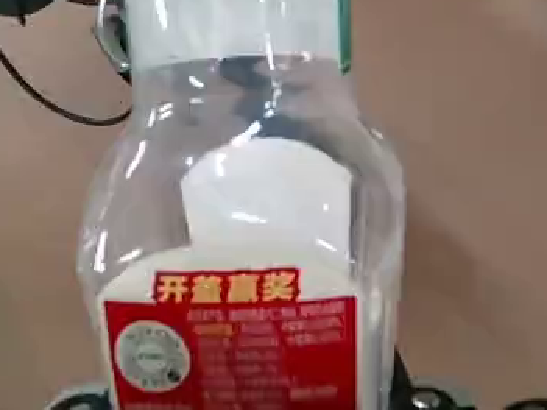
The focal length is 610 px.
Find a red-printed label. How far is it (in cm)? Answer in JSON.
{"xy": [229, 367], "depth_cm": 9.6}
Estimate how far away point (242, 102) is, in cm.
10.3
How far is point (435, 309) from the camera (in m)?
0.593
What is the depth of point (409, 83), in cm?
73.1
